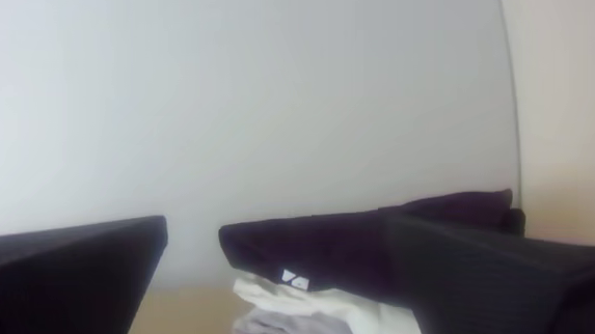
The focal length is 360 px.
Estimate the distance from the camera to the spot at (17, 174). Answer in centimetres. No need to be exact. Around 73 centimeters
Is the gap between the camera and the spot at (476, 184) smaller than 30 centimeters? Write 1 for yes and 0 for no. 0
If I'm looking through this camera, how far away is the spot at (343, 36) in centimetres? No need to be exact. Around 69 centimeters
